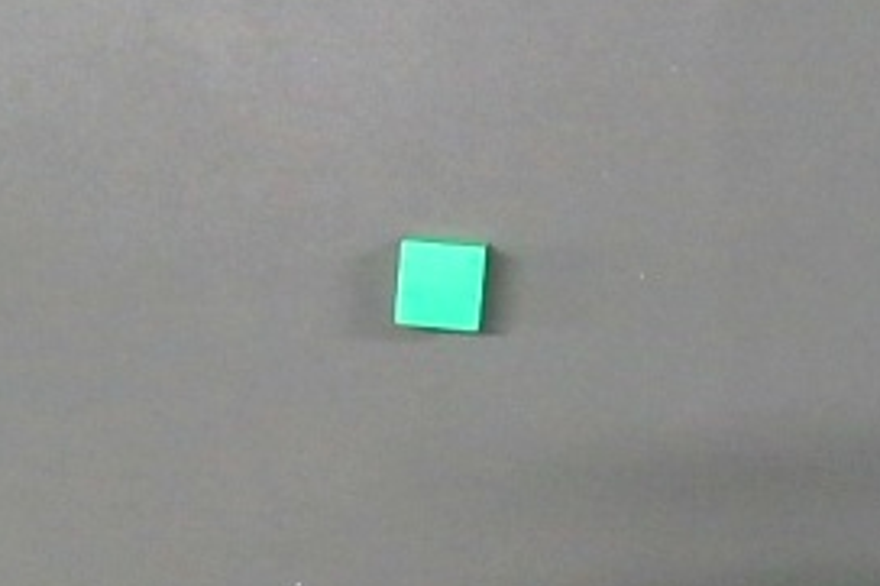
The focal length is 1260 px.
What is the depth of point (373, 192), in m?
0.552
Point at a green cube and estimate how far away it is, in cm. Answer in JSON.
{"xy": [438, 293], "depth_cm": 53.3}
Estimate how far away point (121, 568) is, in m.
0.584
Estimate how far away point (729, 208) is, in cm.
54.9
